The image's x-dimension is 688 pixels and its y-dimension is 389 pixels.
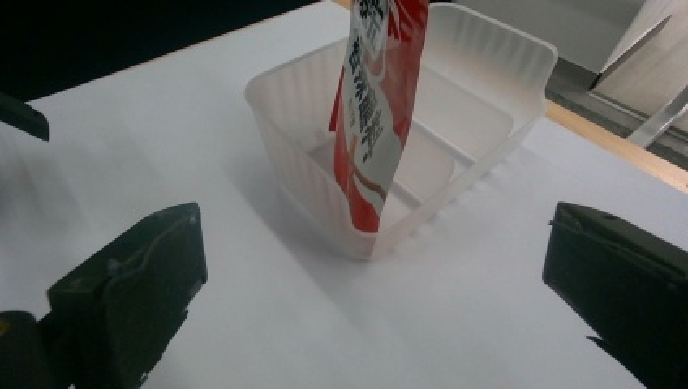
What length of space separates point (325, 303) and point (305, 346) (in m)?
0.03

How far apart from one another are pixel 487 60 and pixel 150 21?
831 mm

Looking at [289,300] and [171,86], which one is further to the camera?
[171,86]

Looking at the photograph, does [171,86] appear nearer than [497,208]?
No

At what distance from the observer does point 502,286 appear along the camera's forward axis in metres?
0.26

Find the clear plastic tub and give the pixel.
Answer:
(455,122)

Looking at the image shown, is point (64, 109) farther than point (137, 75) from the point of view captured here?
No

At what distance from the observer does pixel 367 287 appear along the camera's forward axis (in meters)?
0.25

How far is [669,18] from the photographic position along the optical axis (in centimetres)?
182.7

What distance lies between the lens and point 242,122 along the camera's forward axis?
362mm

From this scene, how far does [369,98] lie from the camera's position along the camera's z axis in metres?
0.20

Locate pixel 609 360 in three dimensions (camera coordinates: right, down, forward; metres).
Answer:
(0.172, 0.107, 0.226)

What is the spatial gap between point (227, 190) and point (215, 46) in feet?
0.80

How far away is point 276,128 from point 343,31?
310 mm

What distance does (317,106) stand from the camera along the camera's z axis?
31.1cm

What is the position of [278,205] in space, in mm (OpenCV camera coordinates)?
(-54, 8, 298)

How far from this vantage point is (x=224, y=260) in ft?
0.88

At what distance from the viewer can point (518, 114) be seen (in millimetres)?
334
